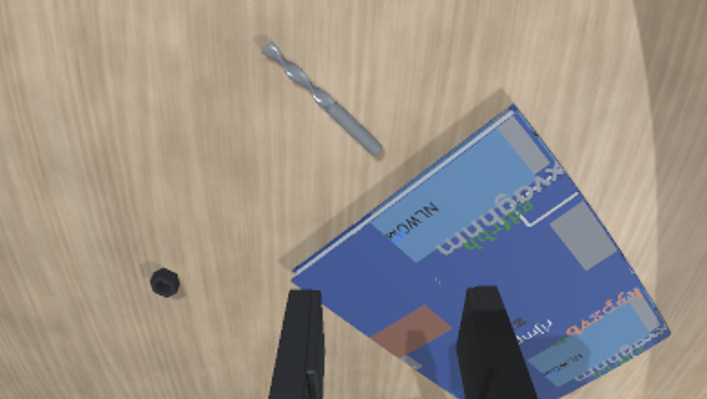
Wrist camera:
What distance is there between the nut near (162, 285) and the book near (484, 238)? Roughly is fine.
20 cm
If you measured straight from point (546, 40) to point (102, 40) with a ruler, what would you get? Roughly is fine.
21 cm
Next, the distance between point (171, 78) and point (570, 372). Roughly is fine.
32 cm
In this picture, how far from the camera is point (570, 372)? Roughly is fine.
34 cm
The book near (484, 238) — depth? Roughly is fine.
27 cm
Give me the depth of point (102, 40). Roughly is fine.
22 cm
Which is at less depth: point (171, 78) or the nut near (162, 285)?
point (171, 78)
